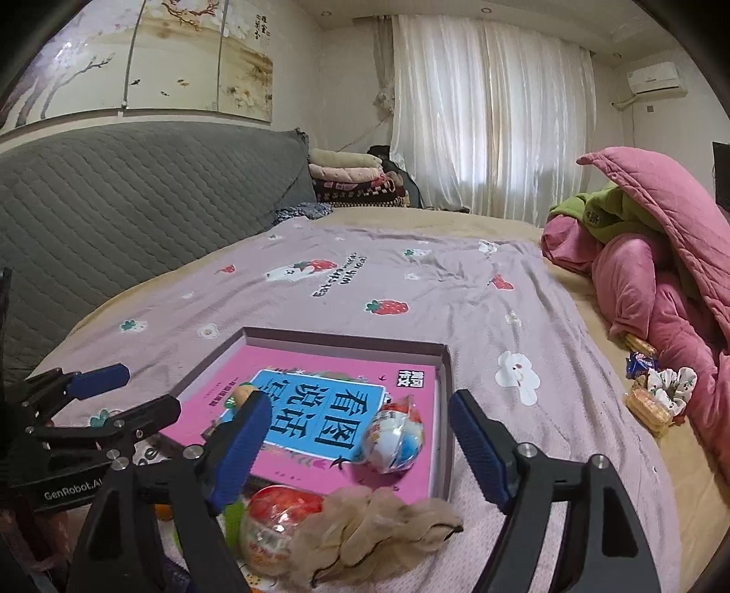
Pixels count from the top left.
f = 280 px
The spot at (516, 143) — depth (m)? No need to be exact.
Looks like 1.97 m.
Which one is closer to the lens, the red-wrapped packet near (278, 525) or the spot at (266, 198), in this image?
The red-wrapped packet near (278, 525) is closer.
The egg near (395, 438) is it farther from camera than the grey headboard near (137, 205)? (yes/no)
No
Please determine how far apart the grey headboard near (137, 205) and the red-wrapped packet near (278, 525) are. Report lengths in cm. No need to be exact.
Roughly 94 cm.
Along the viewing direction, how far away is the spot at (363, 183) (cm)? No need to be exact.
Roughly 178 cm from the viewpoint.
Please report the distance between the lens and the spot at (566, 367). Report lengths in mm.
It's roughly 318 mm from the lens.
